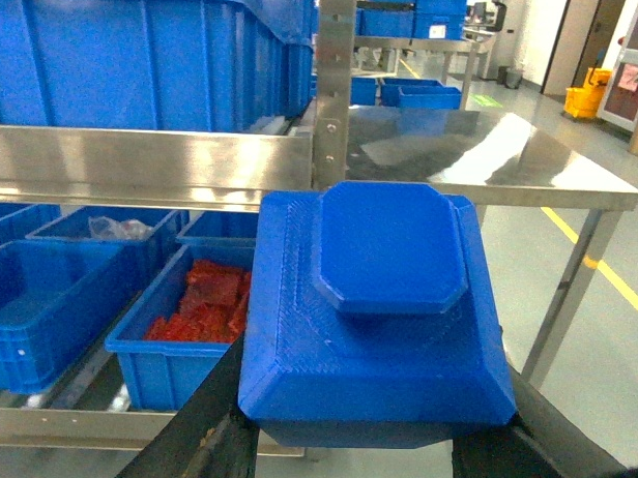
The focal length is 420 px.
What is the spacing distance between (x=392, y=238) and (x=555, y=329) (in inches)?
40.88

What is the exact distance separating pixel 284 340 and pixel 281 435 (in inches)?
0.91

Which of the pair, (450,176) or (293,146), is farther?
(450,176)

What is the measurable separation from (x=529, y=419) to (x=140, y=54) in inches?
20.91

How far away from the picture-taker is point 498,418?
6.5cm

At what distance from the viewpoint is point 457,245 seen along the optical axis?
0.066m

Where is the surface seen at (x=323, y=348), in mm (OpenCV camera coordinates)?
(1, 17, 64)

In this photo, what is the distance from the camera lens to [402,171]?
2.686ft

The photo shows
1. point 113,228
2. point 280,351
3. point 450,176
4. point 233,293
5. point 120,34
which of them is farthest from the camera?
point 113,228

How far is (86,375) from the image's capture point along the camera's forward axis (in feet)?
2.888

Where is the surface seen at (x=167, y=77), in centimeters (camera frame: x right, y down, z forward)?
(-17.6, -18.8, 48.9)

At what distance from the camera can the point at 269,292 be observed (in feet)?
0.231

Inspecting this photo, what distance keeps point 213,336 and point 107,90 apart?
23.18 inches

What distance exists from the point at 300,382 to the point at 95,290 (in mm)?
1100

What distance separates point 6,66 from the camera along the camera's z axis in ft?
1.600

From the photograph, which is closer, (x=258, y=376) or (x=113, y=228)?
(x=258, y=376)

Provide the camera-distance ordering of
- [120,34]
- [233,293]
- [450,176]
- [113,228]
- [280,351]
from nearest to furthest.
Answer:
1. [280,351]
2. [120,34]
3. [450,176]
4. [233,293]
5. [113,228]

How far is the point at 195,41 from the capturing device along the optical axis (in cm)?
47.3

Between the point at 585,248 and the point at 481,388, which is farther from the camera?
the point at 585,248

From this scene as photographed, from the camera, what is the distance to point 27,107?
0.507 meters

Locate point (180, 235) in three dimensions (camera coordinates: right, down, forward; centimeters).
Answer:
(-39.8, -1.0, 121.0)

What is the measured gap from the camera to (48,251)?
1152 mm

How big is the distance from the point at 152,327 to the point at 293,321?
927 mm
